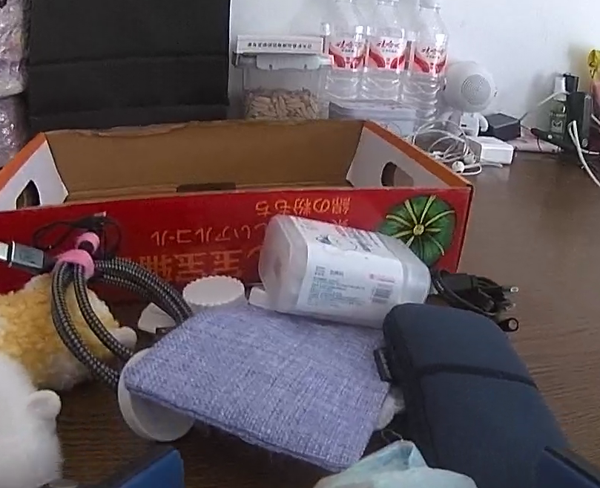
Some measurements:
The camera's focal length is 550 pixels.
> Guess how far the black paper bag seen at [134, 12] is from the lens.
Roughly 61.0 centimetres from the viewpoint.
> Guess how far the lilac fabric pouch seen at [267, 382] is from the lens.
Roughly 21.3 centimetres from the viewpoint.
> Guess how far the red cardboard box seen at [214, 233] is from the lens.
Roughly 32.8 centimetres from the viewpoint.
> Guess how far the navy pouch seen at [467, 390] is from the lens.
Roughly 21.7 centimetres from the viewpoint.
